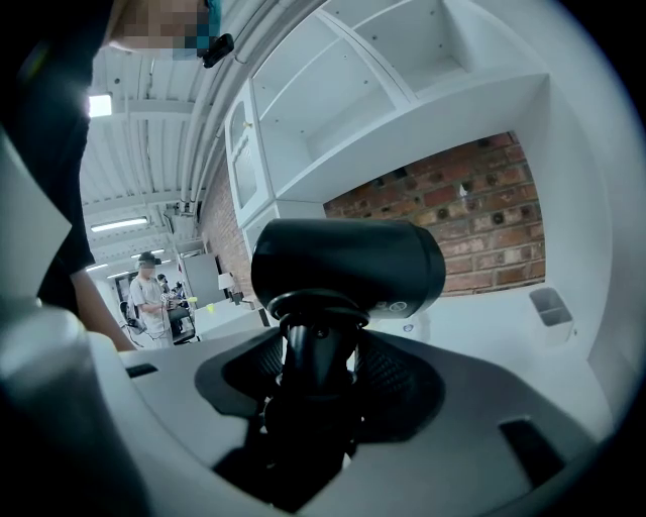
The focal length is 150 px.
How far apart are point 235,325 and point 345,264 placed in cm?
127.2

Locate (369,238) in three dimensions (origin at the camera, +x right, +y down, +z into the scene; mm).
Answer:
(27, -9, 85)

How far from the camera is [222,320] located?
1036mm

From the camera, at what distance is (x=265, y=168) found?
16.89 inches

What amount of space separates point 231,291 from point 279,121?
1960mm

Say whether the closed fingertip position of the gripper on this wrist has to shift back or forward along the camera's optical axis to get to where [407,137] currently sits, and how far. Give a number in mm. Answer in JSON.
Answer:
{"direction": "forward", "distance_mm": 147}

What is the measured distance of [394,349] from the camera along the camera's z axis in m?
0.061

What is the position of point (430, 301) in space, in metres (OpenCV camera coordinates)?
(0.072, 0.032, 0.087)

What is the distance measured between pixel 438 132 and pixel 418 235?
357mm

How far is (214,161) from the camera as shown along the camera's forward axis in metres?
1.619

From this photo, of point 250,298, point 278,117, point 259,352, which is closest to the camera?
point 259,352

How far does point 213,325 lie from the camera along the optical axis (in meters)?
0.956

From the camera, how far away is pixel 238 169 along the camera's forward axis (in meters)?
0.573

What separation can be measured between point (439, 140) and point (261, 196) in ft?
1.710

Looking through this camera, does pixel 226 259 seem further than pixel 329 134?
Yes

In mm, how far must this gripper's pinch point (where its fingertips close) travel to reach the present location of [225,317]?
1368

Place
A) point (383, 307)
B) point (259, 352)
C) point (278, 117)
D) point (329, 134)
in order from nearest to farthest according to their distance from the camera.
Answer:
1. point (259, 352)
2. point (383, 307)
3. point (278, 117)
4. point (329, 134)

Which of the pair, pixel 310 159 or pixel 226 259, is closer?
pixel 310 159

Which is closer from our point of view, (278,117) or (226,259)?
(278,117)

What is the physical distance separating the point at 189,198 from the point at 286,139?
8.989ft

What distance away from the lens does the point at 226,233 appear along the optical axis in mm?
1741

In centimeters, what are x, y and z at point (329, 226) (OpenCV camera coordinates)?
(0.5, -1.6, 8.9)

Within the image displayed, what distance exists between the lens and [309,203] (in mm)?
549

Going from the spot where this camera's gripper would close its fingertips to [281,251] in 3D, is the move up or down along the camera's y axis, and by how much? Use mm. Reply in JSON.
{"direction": "up", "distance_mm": 54}

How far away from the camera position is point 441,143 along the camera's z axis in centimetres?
28.1

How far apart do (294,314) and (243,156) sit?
702 millimetres

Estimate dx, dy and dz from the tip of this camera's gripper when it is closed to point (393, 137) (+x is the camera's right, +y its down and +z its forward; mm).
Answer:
(153, -290, 144)
